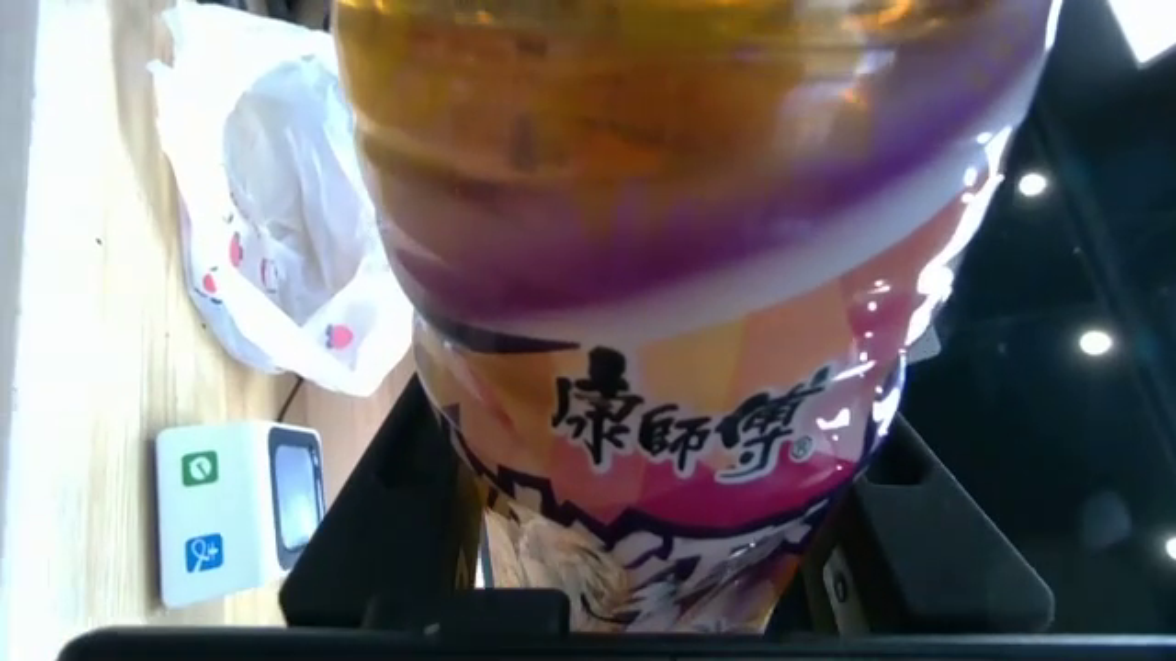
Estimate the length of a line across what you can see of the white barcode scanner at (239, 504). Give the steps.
Actual span ≈ 9.2 cm
Edge pixels: (234, 422), (244, 587)
Span in pixels = √((244 − 234)² + (587 − 422)²) = 165 px
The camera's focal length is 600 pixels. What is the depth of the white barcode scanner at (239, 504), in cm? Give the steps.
Depth = focal length × actual span ÷ span in pixels = 600 × 9.2 ÷ 165 = 33.5 cm
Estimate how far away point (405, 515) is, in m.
0.08
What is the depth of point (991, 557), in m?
0.07
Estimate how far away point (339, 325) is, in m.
0.61
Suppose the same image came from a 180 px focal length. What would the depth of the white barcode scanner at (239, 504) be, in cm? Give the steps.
Depth = focal length × actual span ÷ span in pixels = 180 × 9.2 ÷ 165 = 10.0 cm
